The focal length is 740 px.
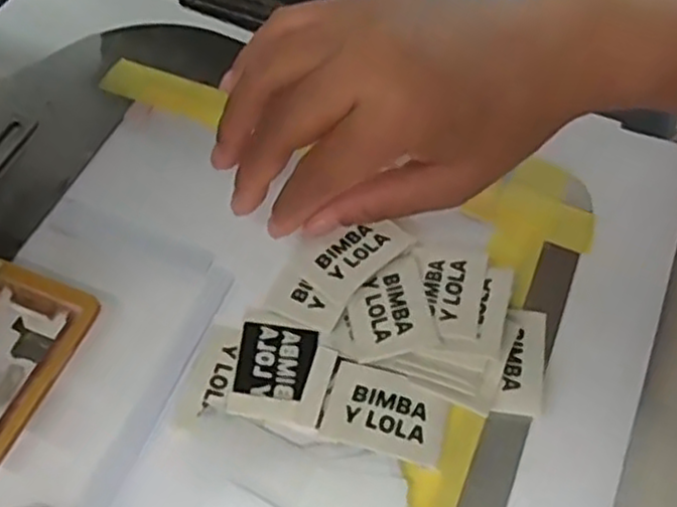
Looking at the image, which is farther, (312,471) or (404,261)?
(404,261)

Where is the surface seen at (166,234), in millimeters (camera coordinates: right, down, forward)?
(-82, -9, 353)

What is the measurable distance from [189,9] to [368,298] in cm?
21.9

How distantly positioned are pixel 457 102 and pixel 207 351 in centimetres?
14.6

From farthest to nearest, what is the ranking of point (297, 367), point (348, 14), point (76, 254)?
point (76, 254) > point (297, 367) > point (348, 14)

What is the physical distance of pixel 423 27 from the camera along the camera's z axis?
0.906 feet

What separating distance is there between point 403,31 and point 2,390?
0.709 feet

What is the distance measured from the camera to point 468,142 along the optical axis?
27.4 cm

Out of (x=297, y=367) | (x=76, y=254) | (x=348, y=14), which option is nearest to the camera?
(x=348, y=14)

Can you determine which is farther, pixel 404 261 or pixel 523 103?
pixel 404 261

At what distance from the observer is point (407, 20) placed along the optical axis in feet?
0.901

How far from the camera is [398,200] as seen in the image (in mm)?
286

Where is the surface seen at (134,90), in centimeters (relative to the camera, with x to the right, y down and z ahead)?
(-10.9, -8.8, 39.8)

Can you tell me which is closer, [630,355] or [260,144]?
[260,144]

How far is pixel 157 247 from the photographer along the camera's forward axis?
0.348 m

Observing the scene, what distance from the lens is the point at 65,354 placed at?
0.973 ft

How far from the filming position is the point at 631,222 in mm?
356

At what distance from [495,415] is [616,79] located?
14.4 cm

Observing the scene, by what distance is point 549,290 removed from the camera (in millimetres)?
329

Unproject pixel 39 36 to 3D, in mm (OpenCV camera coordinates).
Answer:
(-173, -126, 432)

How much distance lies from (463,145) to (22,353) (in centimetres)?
20.4

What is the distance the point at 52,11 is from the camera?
1.448 feet

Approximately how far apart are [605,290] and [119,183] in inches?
9.39
